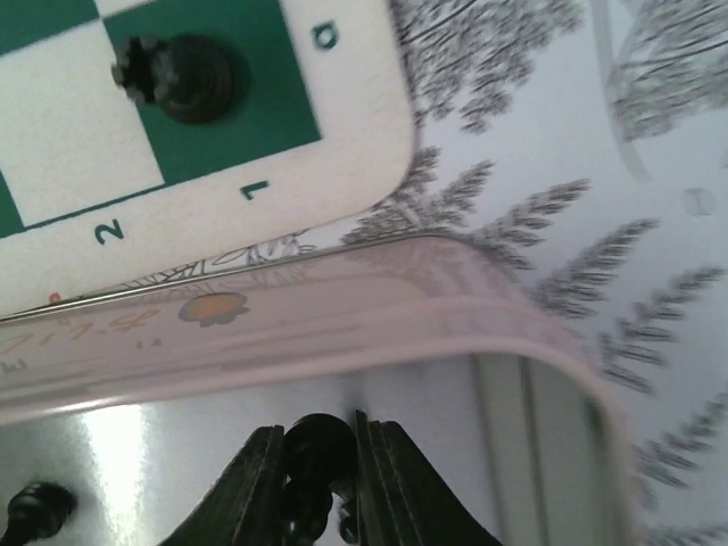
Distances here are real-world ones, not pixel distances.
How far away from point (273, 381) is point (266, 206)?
0.056m

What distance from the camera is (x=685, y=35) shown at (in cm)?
10.2

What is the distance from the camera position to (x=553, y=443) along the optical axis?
0.417ft

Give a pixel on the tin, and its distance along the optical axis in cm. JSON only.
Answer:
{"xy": [519, 330], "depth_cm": 6.4}

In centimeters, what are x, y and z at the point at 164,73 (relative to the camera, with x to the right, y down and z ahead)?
(-3.3, -3.3, 7.9)

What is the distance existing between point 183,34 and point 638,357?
0.127m

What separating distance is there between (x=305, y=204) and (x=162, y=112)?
0.037 m

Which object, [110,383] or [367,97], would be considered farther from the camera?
[367,97]

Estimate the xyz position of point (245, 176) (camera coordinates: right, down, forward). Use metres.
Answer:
(-0.027, -0.021, 0.108)

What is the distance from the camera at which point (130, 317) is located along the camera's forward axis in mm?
96

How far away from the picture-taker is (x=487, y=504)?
131mm

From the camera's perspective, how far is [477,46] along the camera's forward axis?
0.102 m

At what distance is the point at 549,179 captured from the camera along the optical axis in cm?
11.0

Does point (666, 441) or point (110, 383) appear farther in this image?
point (666, 441)

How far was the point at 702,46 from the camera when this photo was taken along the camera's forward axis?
10.3cm

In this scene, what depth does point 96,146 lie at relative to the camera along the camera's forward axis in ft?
0.345

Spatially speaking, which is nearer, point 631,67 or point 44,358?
point 44,358

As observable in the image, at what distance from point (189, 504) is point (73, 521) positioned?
3.6cm
